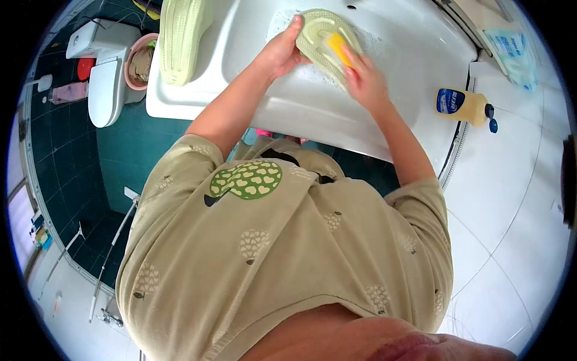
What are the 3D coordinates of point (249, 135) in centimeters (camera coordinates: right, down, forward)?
(-30.3, -32.2, 125.4)

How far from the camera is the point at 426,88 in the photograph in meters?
0.353

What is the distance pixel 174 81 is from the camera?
26.6 centimetres

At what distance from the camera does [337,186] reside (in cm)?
26.1

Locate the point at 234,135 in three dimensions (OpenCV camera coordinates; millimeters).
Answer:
(-97, -76, 293)

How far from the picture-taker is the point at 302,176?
0.719 ft

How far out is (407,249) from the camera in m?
0.183

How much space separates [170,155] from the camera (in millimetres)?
218

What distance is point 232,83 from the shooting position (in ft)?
0.886

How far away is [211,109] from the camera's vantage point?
0.854 ft

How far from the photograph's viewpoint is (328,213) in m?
0.219

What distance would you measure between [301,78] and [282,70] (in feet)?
0.442

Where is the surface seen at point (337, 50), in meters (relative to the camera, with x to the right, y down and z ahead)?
(0.081, -0.238, 0.267)
